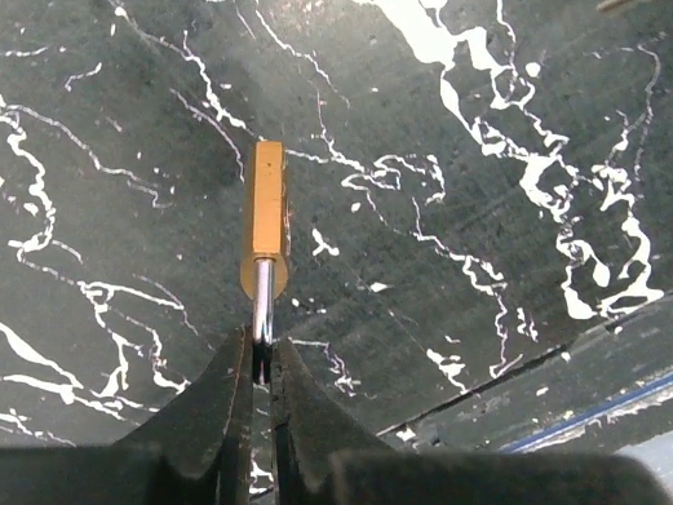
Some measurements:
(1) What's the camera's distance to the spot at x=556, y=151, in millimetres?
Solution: ~209 millimetres
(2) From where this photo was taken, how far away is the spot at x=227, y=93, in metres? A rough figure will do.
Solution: ~0.17 metres
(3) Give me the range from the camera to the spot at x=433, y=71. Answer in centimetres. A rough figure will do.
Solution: ~18 centimetres
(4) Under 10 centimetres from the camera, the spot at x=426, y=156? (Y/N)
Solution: N
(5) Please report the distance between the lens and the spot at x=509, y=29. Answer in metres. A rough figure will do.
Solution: ~0.18 metres
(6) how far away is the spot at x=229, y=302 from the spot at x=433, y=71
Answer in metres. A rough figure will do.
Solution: ~0.12 metres
